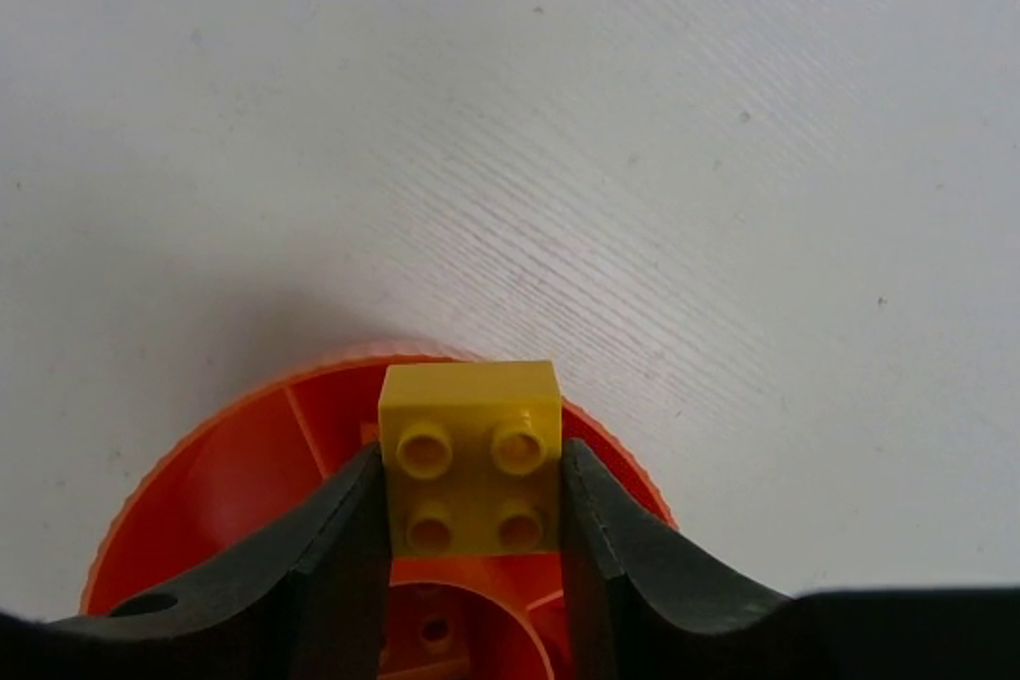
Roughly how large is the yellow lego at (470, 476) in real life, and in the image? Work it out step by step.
Physical span ≈ 3.5 cm
Edges: (469, 363), (472, 552)
Span in the image = √((472 − 469)² + (552 − 363)²) = 189 px
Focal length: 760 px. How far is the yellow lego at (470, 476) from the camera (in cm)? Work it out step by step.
Depth = focal length × physical span / span in the image = 760 × 3.5 / 189 = 14.1 cm
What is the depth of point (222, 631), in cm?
6.0
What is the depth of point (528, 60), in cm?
26.5
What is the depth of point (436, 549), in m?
0.134
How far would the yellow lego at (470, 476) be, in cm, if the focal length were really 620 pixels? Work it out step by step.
Depth = focal length × physical span / span in the image = 620 × 3.5 / 189 = 11.5 cm
